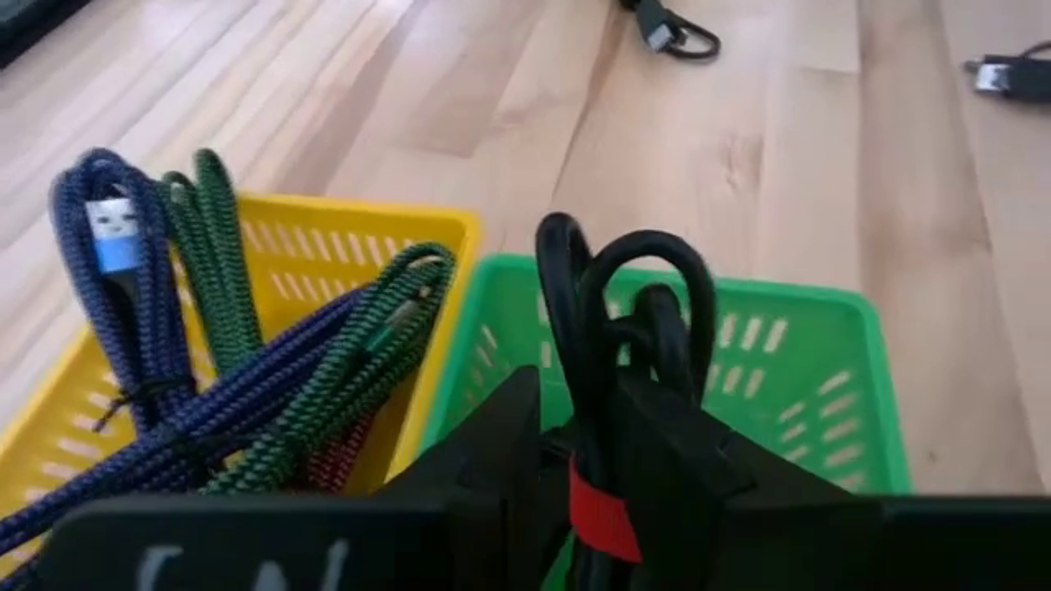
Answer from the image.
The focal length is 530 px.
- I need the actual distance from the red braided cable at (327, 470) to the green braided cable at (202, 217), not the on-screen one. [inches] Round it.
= 3
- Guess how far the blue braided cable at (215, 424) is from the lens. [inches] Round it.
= 5
